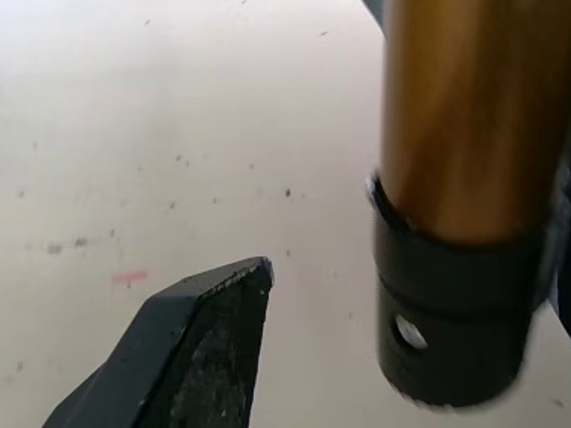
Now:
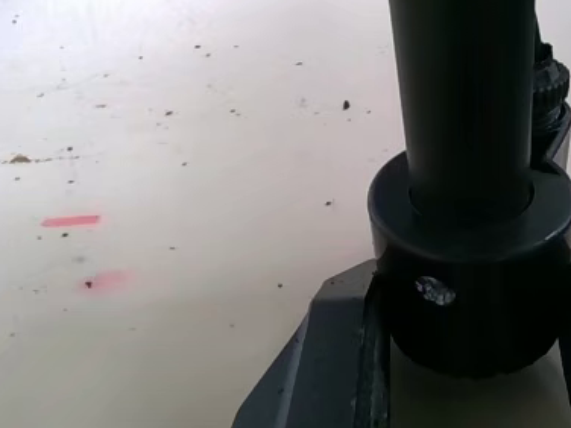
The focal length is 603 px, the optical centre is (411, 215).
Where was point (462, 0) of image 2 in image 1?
moved
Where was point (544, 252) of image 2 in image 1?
moved
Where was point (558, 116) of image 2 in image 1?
on the gripper
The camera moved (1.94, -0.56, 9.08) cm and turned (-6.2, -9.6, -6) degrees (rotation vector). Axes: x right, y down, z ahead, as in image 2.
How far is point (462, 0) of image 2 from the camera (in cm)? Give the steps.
In image 1: it moved, so can't triangulate
Depth by eye ~ 6.2 cm
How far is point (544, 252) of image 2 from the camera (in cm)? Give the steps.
In image 1: it moved, so can't triangulate
Depth by eye ~ 7.6 cm
